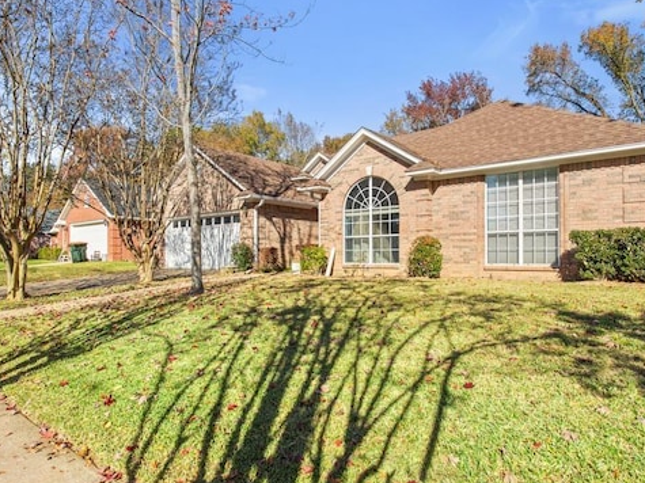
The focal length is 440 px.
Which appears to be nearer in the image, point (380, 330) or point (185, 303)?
point (380, 330)

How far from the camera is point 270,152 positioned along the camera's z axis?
44.3m

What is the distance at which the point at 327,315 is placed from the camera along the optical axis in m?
7.24

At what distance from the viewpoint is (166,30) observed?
495 inches

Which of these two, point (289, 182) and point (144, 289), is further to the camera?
point (289, 182)

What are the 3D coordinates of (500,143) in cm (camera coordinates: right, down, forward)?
(545, -301, 1379)

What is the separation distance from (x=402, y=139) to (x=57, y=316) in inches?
542

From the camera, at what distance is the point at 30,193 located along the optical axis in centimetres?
1252

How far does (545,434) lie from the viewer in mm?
3437

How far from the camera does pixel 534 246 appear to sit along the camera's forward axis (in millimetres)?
12523

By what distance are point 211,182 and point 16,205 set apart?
10611 mm

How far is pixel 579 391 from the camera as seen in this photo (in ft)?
13.3

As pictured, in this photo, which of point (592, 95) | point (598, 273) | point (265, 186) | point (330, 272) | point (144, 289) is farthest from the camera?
point (592, 95)

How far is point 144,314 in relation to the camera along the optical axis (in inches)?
339

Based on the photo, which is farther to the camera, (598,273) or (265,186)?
(265,186)

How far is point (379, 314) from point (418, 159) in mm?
8019

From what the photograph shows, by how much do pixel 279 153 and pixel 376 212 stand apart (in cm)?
3123

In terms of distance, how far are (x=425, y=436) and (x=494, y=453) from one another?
1.74 ft

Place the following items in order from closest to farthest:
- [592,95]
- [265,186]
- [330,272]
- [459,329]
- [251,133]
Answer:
[459,329] < [330,272] < [265,186] < [592,95] < [251,133]

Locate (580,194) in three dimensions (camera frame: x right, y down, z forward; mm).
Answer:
(6734, -1209, 11737)

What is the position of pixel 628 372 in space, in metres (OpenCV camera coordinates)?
(3.04, 1.31, 4.40)

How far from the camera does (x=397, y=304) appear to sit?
7.82 m

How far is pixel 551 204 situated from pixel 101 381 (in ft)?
38.7
